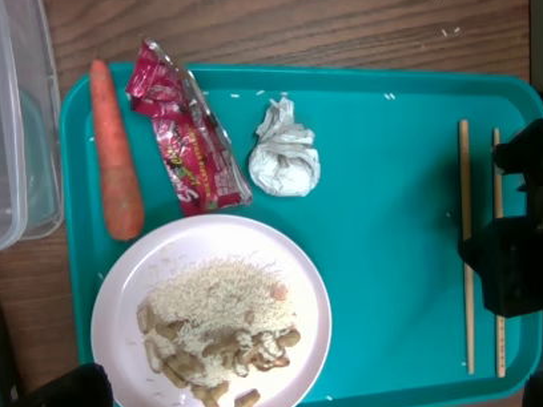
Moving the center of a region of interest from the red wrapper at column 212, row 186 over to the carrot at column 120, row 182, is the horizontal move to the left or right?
left
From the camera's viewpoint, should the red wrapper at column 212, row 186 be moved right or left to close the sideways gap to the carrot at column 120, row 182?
left
